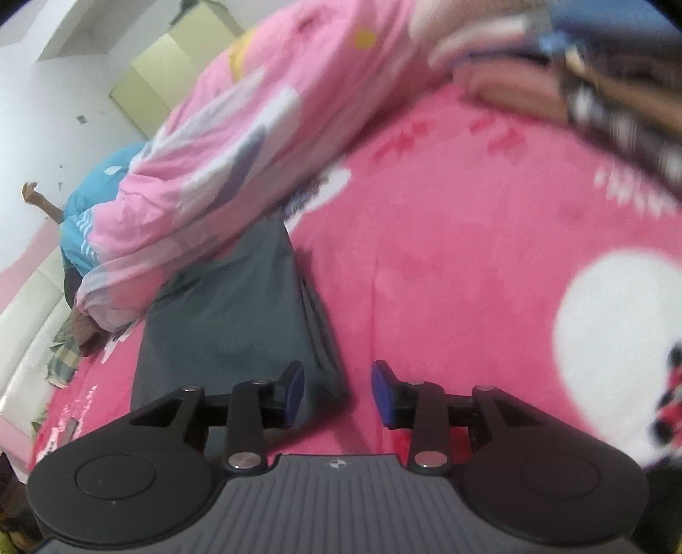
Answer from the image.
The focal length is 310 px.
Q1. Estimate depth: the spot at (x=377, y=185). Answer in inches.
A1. Looks like 15.0 in.

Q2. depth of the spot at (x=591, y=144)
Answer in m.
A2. Roughly 0.195 m from the viewpoint.

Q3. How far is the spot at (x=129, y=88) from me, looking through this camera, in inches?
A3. I'd say 62.5 in.

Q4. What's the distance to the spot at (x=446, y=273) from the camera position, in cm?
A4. 20.4 cm, roughly.

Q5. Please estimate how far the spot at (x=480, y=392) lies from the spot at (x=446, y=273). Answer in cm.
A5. Approximately 13.3 cm.

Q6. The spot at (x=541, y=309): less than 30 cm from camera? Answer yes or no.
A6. yes

